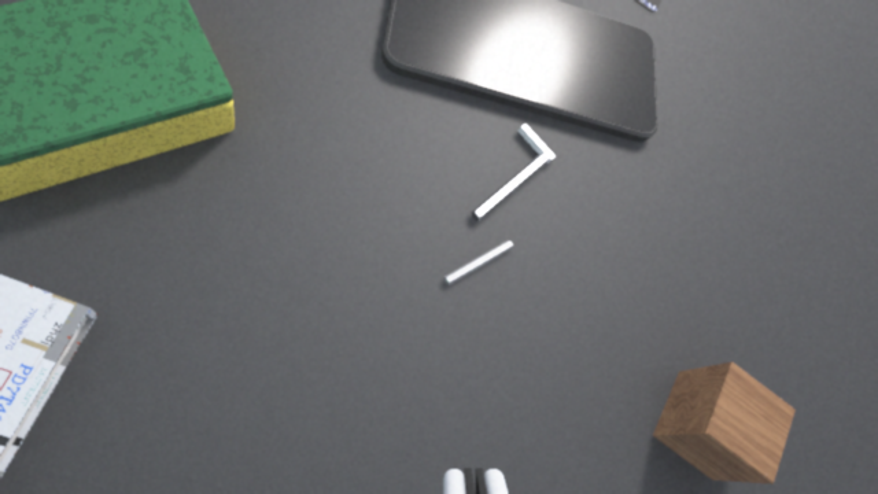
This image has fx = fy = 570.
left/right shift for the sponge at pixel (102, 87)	left by 12 centimetres
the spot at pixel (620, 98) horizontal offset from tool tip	right by 8 centimetres
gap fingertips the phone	20 centimetres
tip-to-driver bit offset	right by 1 centimetre, then up by 6 centimetres, then forward by 9 centimetres
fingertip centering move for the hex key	right by 3 centimetres, then up by 10 centimetres
